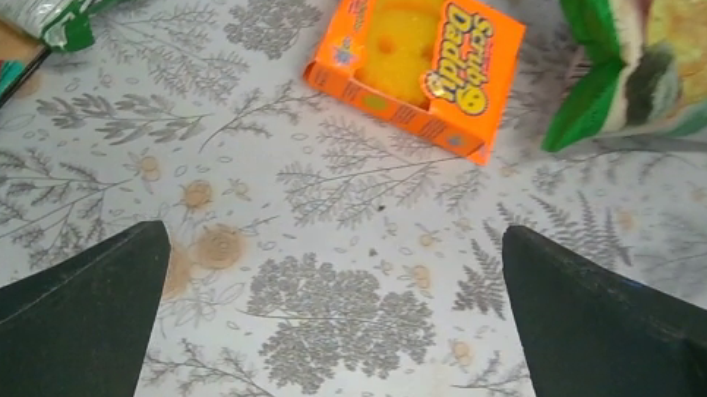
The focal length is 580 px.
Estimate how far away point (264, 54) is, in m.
0.427
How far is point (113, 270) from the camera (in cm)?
11.5
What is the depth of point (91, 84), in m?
0.393
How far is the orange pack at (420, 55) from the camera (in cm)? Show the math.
Real span ~ 13.7 cm
Endpoints: (334, 15), (506, 96)
Span in pixels = sqrt((506 - 334)**2 + (96 - 15)**2) = 190 px
Distance = focal length * real span / span in pixels = 580 * 13.7 / 190 = 41.8 cm
